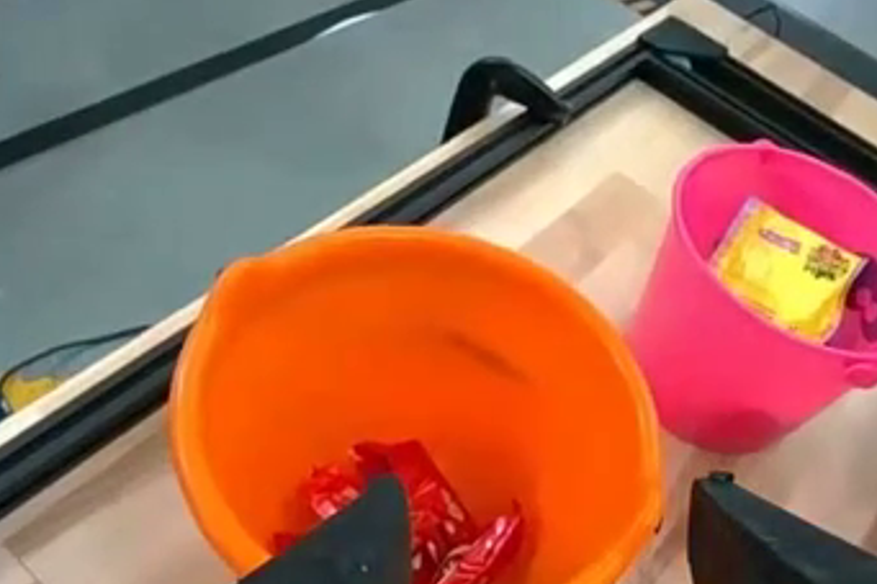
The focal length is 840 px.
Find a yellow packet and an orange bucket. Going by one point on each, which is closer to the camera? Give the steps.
Yellow packet: pixel (788, 271), depth ≈ 46.6 cm
Orange bucket: pixel (387, 333), depth ≈ 35.4 cm
Compare the depths: 35.4 < 46.6
Closer to the camera: orange bucket
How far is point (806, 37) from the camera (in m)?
2.592
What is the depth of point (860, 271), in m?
0.468
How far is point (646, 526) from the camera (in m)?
0.268
